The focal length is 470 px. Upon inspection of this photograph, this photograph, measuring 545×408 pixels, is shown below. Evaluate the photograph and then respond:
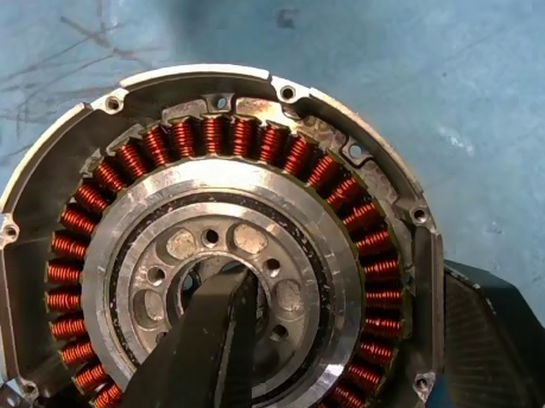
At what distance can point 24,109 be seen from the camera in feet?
0.615

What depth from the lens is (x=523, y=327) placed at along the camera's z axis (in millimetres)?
68

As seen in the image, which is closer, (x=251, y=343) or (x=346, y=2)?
(x=251, y=343)

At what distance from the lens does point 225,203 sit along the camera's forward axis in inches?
3.96

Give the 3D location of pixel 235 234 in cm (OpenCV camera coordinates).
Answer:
(-0.8, 0.7, 10.3)

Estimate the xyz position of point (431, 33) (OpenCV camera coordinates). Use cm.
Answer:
(4.7, -5.0, 13.7)

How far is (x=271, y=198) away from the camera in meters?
0.099

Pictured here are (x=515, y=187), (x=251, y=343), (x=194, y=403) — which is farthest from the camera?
(x=515, y=187)

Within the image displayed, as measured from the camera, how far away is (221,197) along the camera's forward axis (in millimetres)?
101

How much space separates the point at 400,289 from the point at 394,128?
5.2cm

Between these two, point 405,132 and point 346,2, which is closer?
point 405,132

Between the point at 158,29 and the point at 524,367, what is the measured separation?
163 mm

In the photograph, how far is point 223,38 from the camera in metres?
0.164

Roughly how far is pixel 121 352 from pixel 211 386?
0.051 m

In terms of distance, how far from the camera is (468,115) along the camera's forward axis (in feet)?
0.411

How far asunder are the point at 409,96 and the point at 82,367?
0.364ft

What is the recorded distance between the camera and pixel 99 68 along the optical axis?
18.1 cm

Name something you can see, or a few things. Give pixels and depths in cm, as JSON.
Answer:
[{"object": "motor housing", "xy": [295, 299], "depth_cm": 10.0}]
